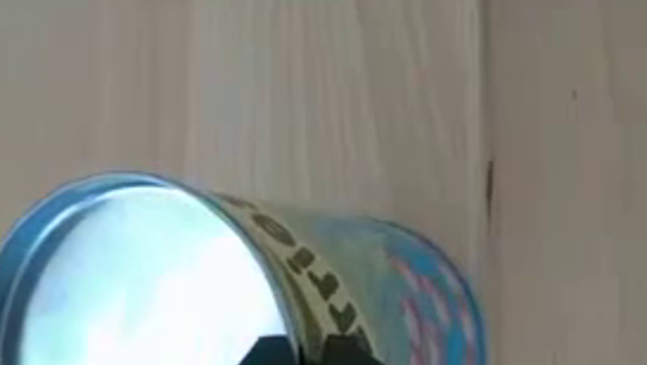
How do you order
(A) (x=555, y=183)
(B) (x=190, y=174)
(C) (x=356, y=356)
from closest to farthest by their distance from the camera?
1. (C) (x=356, y=356)
2. (B) (x=190, y=174)
3. (A) (x=555, y=183)

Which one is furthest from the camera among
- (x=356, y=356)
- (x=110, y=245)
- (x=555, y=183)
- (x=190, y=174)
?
(x=555, y=183)

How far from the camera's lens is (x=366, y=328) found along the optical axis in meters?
0.13

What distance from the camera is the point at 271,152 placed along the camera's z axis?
226 millimetres

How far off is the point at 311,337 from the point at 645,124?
10.82 inches

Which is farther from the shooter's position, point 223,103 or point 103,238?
point 223,103

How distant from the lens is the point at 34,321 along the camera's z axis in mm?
137

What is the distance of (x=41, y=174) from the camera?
249mm

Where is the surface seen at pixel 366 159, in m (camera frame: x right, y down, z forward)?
(0.011, -0.006, 0.217)

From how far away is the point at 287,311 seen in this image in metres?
0.11

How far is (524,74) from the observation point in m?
0.36

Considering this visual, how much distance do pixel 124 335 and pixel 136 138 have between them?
11.9 cm

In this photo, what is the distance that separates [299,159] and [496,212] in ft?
0.51

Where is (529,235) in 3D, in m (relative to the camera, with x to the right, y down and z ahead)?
(0.089, 0.024, 0.345)

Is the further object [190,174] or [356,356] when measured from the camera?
[190,174]

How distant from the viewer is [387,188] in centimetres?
21.3

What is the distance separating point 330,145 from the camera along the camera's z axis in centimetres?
22.1

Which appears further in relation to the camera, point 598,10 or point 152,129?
point 598,10

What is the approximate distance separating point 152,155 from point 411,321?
11.7 cm

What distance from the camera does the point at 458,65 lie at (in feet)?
0.71

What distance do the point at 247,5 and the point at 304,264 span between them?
0.14m

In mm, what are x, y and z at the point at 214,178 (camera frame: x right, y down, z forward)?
(-33, -1, 229)
